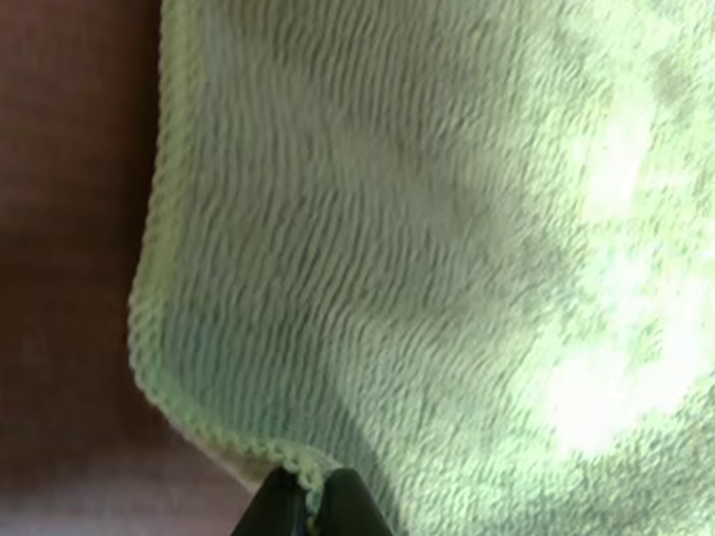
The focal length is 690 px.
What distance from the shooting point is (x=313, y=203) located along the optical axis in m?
0.115

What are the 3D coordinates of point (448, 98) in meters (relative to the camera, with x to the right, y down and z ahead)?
(0.016, -0.031, 0.126)

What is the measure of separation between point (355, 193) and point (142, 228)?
1.43 inches

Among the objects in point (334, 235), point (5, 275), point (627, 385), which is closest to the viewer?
point (5, 275)

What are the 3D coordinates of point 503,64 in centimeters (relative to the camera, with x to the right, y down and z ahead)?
(2.7, -3.8, 12.9)

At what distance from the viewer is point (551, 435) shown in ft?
0.462

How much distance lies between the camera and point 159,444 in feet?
0.355

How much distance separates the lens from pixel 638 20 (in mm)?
141

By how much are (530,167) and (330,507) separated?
0.261ft

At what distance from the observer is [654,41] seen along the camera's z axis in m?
0.143

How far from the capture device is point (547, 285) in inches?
5.39

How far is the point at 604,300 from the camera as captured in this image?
143mm

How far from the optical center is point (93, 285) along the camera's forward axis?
0.332 ft

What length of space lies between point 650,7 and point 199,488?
127 millimetres

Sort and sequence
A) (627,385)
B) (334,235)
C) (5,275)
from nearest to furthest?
(5,275)
(334,235)
(627,385)

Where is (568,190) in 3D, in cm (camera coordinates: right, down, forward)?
(4.1, -1.5, 13.7)

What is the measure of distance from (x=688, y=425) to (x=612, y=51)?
0.084 meters

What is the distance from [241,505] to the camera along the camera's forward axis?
11.6 cm

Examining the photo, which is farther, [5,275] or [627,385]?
[627,385]

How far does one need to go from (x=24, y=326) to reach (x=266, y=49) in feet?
0.188

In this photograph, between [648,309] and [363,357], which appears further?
[648,309]

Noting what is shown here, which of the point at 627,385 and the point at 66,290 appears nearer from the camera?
the point at 66,290
